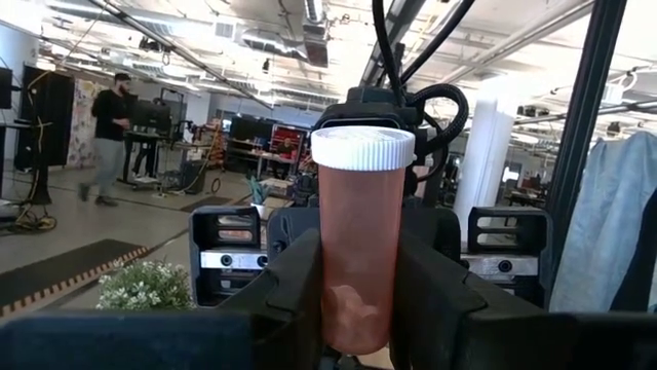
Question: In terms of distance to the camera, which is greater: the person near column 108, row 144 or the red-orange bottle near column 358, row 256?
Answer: The person, by depth.

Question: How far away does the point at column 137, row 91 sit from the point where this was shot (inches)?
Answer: The point at column 137, row 91 sits about 225.5 in away.

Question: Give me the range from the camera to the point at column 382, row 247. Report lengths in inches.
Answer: Around 3.6 in.

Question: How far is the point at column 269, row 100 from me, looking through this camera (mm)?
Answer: Estimated at 5894 mm.

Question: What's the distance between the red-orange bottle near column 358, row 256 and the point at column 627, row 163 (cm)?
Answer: The distance is about 293.7 cm.

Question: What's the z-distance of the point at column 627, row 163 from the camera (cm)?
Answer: 222.9 cm from the camera.

